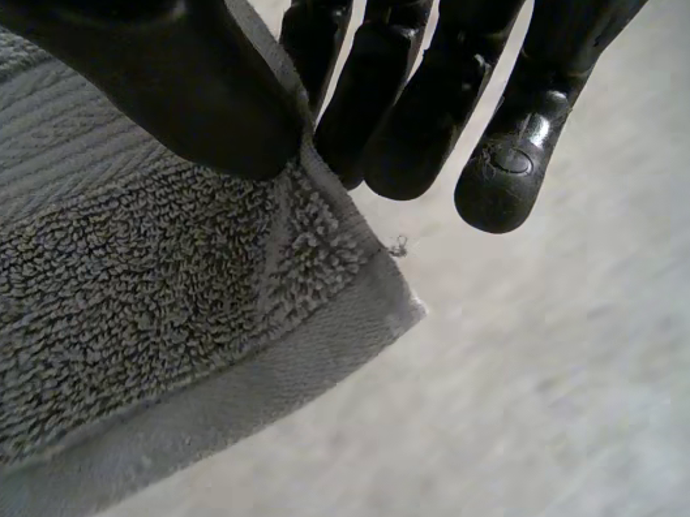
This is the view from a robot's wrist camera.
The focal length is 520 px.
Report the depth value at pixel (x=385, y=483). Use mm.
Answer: About 521 millimetres.
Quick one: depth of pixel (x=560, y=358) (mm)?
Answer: About 571 millimetres.
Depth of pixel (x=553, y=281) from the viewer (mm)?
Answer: About 596 millimetres.
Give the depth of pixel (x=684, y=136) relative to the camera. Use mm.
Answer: About 675 millimetres.
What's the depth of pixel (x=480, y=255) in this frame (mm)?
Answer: About 592 millimetres.
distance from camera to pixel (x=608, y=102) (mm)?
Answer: About 680 millimetres.
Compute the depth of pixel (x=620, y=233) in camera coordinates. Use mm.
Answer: About 624 millimetres.
